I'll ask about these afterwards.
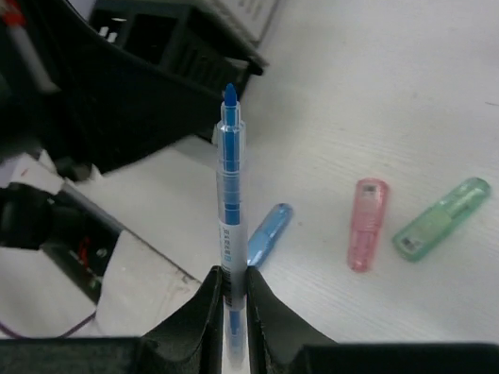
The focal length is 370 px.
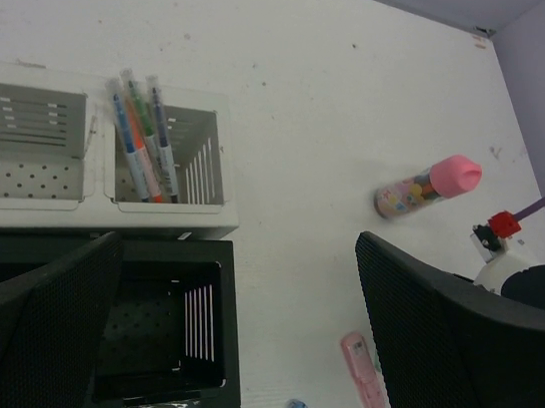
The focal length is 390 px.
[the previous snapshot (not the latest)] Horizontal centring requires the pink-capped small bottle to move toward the left.
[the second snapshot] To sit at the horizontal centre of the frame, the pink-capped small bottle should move left.
